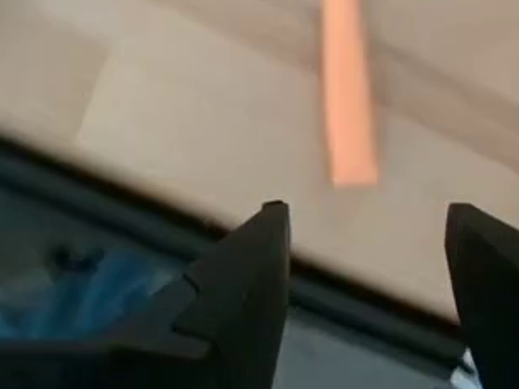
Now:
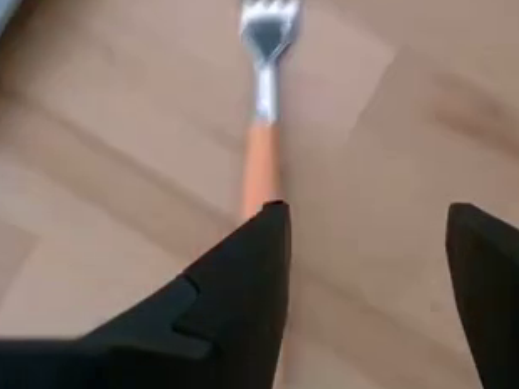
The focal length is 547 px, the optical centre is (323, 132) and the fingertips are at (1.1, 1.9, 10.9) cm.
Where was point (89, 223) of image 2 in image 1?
[163, 24]
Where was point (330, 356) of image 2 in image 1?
[418, 126]
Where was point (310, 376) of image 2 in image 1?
[400, 141]
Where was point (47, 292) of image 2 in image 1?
[132, 97]
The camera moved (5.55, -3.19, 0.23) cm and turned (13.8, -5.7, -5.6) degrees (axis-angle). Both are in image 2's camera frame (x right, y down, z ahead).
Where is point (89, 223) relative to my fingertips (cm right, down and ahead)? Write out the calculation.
In image 1: (163, 24)
Lens distortion: small
With the camera's turn undone = (163, 24) rotated by (-13.8, 5.7, 5.6) degrees = (228, 146)
Disparity in x = 228 − 89 = 139 px
Pixels from centre = 228 − 323 = -95 px
Depth = (focal length × move right − pixels from centre × move ahead) / disparity = (547 × 5.55 − (-95) × 0.23) / 139 = (3035.85 − (-21.85)) / 139 = 3057.7 / 139 = 22.0 cm
Right of the camera = (x − centre x) × depth / focal length = (89 − 323) × 22.0 / 547 = -9.4 cm
Down from the camera = (y − centre y) × depth / focal length = (223 − 132) × 22.0 / 547 = 3.7 cm
From the fingertips = (right, down, depth) − fingertips = (-9.4, 3.7, 22.0) − (1.1, 1.9, 10.9) = (-10.5, 1.8, 11.1) cm
Is that point where the fingertips would close? no
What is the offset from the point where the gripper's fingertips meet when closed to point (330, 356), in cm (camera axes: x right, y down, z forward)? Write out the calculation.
In image 1: (418, 126)
Lens distortion: small
With the camera's turn undone = (418, 126) rotated by (-13.8, 5.7, 5.6) degrees = (473, 274)
Disparity in x = 473 − 330 = 143 px
Pixels from centre = 473 − 323 = 150 px
Depth = (focal length × move right − pixels from centre × move ahead) / disparity = (547 × 5.55 − 150 × 0.23) / 143 = (3035.85 − 34.5) / 143 = 3001.35 / 143 = 21.0 cm
Right of the camera = (x − centre x) × depth / focal length = (330 − 323) × 21.0 / 547 = 0.3 cm
Down from the camera = (y − centre y) × depth / focal length = (356 − 132) × 21.0 / 547 = 8.6 cm
From the fingertips = (right, down, depth) − fingertips = (0.3, 8.6, 21.0) − (1.1, 1.9, 10.9) = (-0.8, 6.7, 10.1) cm
Is that point where the fingertips would close? no
